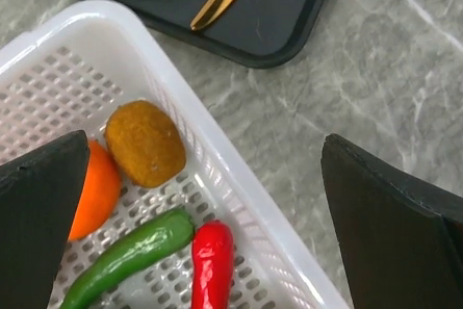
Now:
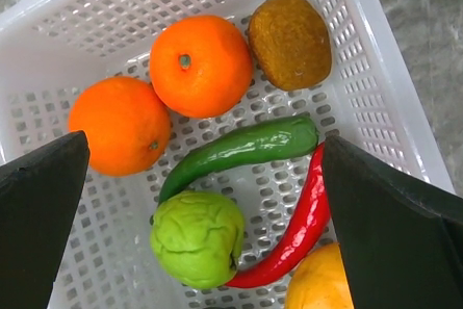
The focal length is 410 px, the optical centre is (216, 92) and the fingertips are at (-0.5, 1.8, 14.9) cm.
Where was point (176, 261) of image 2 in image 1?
out of view
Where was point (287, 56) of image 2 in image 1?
[140, 155]
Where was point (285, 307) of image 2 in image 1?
out of view
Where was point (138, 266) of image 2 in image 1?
out of view
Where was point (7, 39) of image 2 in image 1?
out of view
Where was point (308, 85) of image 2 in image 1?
[169, 177]
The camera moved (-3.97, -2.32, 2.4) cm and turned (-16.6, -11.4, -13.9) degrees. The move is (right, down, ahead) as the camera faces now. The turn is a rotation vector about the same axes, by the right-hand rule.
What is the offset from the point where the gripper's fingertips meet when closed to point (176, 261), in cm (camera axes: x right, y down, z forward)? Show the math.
Match in image 1: out of view, so can't triangulate
Estimated depth: about 27.9 cm
Right of the camera = (x - centre x) * depth / focal length = (176 - 216) * 27.9 / 410 = -2.7 cm
Down from the camera = (y - centre y) * depth / focal length = (261 - 92) * 27.9 / 410 = 11.5 cm
Offset = (right, down, depth) - fingertips = (-2.7, 11.5, 27.9) - (-0.5, 1.8, 14.9) = (-2.2, 9.7, 13.0) cm
Between the fingers? no
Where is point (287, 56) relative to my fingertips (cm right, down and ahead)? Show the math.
Match in image 1: (140, 155)
Lens distortion: small
Corrected for the turn = (140, 155) rotated by (16.6, 11.4, 13.9) degrees = (224, 26)
Parallax in x = 224 - 287 = -63 px
Pixels from centre = 224 - 216 = 8 px
Depth = (focal length * move right - pixels from centre * move ahead) / parallax = (410 * (-3.97) - 8 * 2.4) / (-63) = (-1627.7 - 19.2) / (-63) = -1646.9 / (-63) = 26.1 cm
Right of the camera = (x - centre x) * depth / focal length = (287 - 216) * 26.1 / 410 = 4.5 cm
Down from the camera = (y - centre y) * depth / focal length = (56 - 92) * 26.1 / 410 = -2.3 cm
Offset = (right, down, depth) - fingertips = (4.5, -2.3, 26.1) - (-0.5, 1.8, 14.9) = (5.0, -4.1, 11.2) cm
Between the fingers? no
